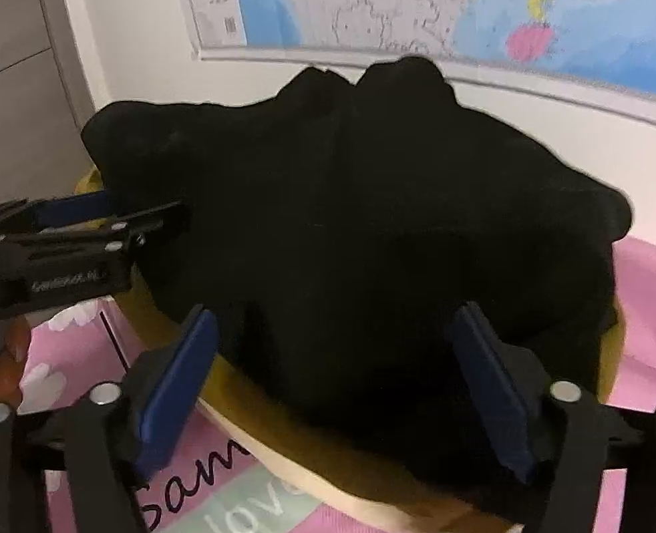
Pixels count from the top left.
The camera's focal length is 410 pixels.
Query: What's nearer the camera in this picture, pixel x=119, y=89 or pixel x=118, y=417? Use a full sentence.
Result: In the depth comparison of pixel x=119, y=89 and pixel x=118, y=417, the closer one is pixel x=118, y=417.
Query: What's nearer the camera in this picture, pixel x=320, y=513 or pixel x=161, y=461? Use a full sentence.
Result: In the depth comparison of pixel x=320, y=513 and pixel x=161, y=461, the closer one is pixel x=161, y=461.
Query: What's nearer the camera in this picture, pixel x=599, y=98 or pixel x=316, y=398? Use a full sentence.
Result: In the depth comparison of pixel x=599, y=98 and pixel x=316, y=398, the closer one is pixel x=316, y=398.
Query: From the camera, how far is pixel x=541, y=77? Use a full sentence.
Result: The z-distance from the camera to pixel x=541, y=77 is 23.8 cm.
